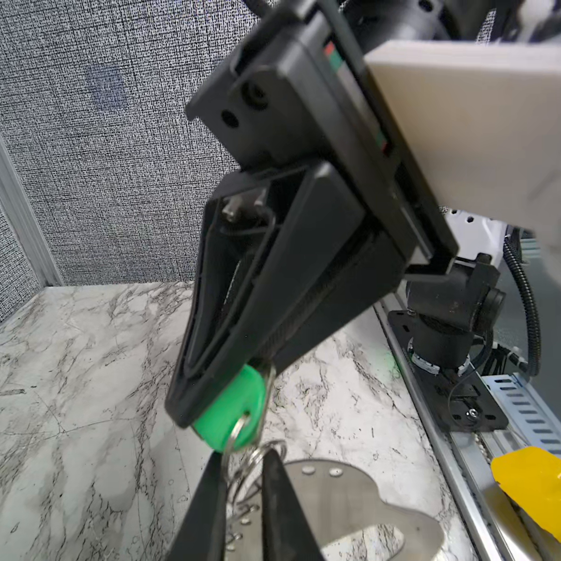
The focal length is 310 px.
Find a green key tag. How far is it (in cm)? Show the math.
Pixel: (241, 398)
Edge pixels: (210, 446), (265, 383)
Size in pixels = √((265 − 210)² + (446 − 383)²) = 84 px
Real size ≈ 2.2 cm
Distance from the camera = focal length × real size / size in pixels = 310 × 2.2 / 84 = 8.1 cm
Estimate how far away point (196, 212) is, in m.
0.68
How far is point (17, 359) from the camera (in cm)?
51.9
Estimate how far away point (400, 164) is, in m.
0.09
